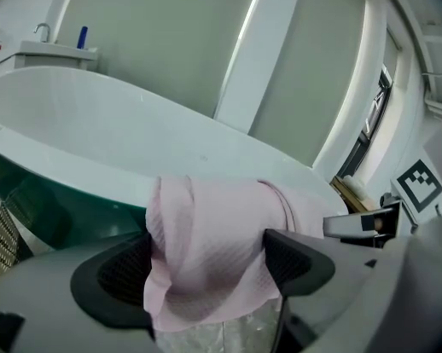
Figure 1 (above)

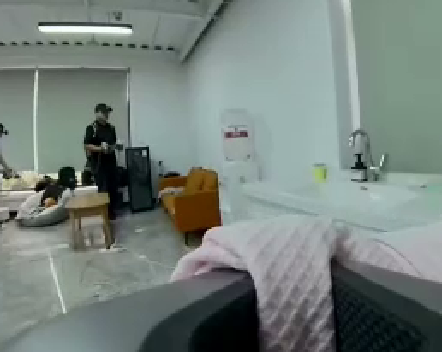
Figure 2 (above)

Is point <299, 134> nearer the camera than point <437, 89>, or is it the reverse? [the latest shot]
Point <437, 89>
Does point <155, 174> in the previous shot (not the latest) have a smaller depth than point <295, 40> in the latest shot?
Yes
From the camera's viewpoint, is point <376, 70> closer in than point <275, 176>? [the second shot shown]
Yes
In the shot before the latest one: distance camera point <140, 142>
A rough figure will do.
58 cm
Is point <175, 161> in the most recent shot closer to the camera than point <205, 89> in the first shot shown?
No
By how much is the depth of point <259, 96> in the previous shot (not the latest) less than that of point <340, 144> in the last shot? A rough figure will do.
68 cm
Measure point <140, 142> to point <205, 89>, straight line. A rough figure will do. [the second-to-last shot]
51 cm
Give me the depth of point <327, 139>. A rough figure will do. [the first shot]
98 cm
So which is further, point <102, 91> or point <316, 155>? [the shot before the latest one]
Point <316, 155>
